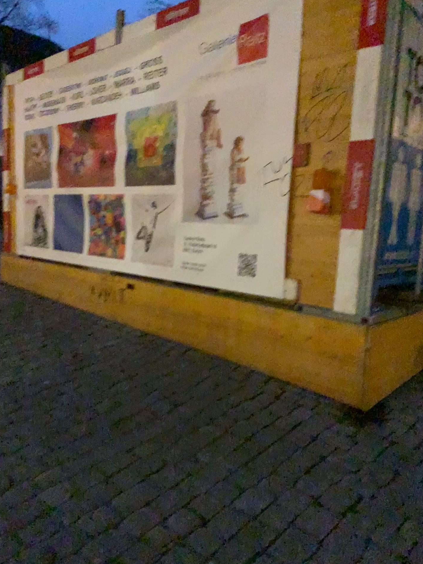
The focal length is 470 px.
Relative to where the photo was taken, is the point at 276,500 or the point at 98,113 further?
the point at 98,113

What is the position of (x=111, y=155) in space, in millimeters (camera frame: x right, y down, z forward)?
(-924, -1168, 4347)

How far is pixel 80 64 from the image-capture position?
15.2 ft

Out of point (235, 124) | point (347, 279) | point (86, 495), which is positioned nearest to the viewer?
point (86, 495)

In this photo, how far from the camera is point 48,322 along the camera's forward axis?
4377mm

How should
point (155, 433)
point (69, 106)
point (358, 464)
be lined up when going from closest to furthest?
point (358, 464)
point (155, 433)
point (69, 106)

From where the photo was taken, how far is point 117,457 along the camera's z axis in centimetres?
222

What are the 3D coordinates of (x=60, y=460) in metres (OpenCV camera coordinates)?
(-0.70, 0.82, 2.19)

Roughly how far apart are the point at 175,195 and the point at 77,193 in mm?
1517

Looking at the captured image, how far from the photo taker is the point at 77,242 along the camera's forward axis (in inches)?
193

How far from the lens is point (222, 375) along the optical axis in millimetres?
3197

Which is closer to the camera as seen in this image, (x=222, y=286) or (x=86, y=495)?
(x=86, y=495)

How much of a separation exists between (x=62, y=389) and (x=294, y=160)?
2.05 m

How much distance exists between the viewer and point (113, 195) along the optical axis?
4.36 meters

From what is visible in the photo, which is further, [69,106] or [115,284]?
[69,106]

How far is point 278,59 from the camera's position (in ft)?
9.92

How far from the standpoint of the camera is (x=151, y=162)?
3960 mm

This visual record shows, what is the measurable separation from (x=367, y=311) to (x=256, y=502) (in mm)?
1287

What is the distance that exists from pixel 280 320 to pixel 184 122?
1712mm

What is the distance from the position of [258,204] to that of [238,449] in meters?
1.63

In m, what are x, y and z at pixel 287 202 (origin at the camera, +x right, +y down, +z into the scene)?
(0.49, -0.52, 3.07)

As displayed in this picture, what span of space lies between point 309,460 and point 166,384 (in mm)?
1098

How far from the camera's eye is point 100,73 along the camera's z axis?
440 centimetres
